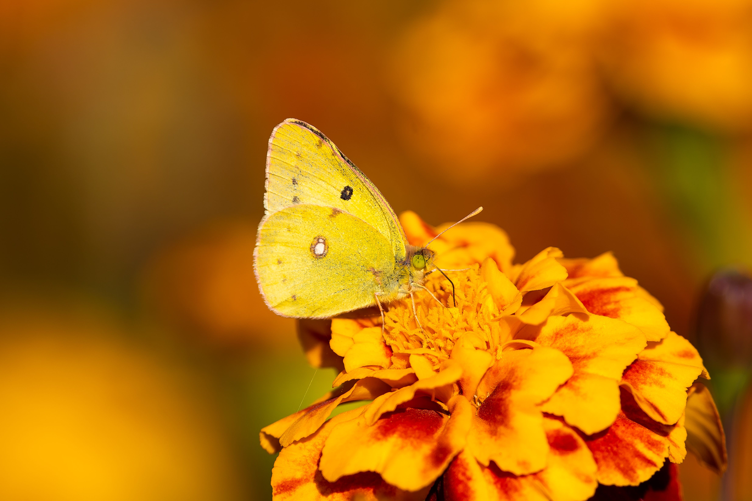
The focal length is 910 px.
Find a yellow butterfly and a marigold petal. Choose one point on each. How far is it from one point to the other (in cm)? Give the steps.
Yellow butterfly: at (328, 231), depth: about 14.1 cm
Marigold petal: at (398, 445), depth: about 10.9 cm
Difference in the image plane: about 2.8 cm
Depth difference = 14.1 - 10.9 = 3.2 cm
Straight-line distance = sqrt(difference in the image plane^2 + depth difference^2) = sqrt(2.8^2 + 3.2^2) = 4.3 cm
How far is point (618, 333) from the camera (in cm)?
11.5
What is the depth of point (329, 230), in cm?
14.1
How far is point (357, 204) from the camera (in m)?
0.141
